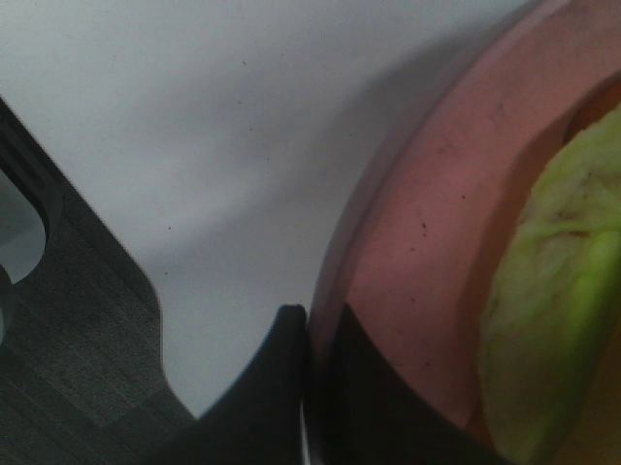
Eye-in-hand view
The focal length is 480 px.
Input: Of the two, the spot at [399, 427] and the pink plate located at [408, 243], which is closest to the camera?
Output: The spot at [399, 427].
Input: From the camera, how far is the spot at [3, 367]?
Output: About 94.9 centimetres.
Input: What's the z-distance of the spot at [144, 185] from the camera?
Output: About 20.1 centimetres.
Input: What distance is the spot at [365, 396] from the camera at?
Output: About 7.7 centimetres.
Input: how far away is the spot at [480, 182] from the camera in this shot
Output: About 12.4 centimetres.
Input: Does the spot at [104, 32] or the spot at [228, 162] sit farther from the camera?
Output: The spot at [228, 162].
